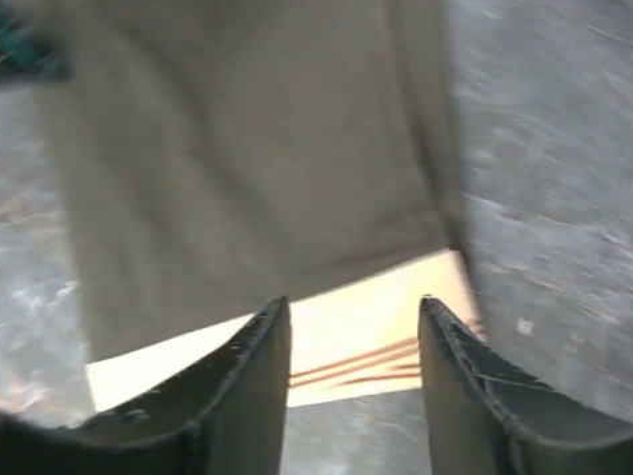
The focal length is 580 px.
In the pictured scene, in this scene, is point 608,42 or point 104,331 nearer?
point 608,42

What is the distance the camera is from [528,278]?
220 mm

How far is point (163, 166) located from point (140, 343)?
0.076 metres

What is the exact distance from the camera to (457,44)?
233 millimetres

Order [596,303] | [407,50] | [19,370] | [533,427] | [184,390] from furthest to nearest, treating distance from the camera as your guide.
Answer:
[19,370]
[407,50]
[596,303]
[184,390]
[533,427]

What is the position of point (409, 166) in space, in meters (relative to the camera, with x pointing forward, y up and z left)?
(0.233, 0.029, -0.038)

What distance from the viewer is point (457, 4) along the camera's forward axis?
23.5cm

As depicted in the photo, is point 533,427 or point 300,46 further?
point 300,46

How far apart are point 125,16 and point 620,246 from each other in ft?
0.757

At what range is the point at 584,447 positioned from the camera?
0.039m

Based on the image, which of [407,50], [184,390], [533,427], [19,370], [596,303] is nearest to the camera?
[533,427]

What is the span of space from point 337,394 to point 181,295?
0.251 feet

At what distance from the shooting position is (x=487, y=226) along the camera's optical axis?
225mm

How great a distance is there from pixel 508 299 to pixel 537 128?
0.227ft

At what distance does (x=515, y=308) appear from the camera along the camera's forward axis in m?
0.220

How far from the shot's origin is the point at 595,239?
8.52 inches

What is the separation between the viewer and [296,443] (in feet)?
0.761

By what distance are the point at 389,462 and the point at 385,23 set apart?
179 millimetres

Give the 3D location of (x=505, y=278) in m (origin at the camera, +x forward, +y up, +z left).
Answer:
(0.222, -0.016, -0.075)

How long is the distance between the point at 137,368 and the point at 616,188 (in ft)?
0.682

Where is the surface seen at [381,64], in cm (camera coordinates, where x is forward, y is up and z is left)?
(23.9, 7.2, -2.8)

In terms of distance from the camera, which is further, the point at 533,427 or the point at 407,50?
the point at 407,50

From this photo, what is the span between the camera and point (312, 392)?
0.232m
